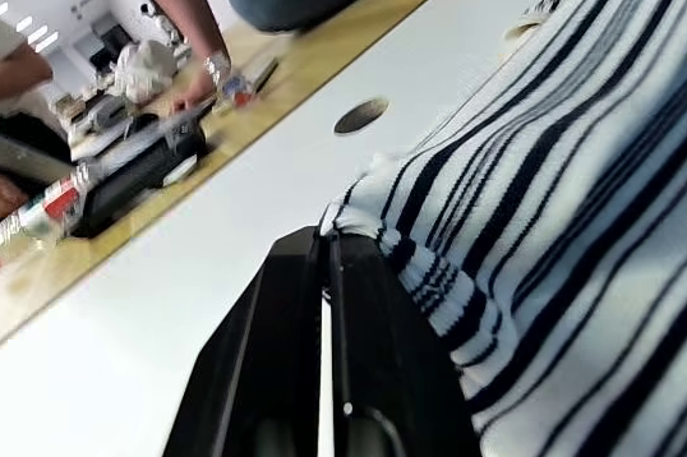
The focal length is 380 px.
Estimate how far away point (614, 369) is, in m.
0.10
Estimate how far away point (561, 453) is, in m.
0.09
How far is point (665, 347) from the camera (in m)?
0.10
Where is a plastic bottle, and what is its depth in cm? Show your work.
Position in the image: (44, 221)
Edges: (24, 206), (53, 245)
Apparent span = √((53 − 24)² + (245 − 206)²) = 49 px
Real span ≈ 7.0 cm
Depth = focal length × real span ÷ apparent span = 380 × 7.0 ÷ 49 = 54.3 cm
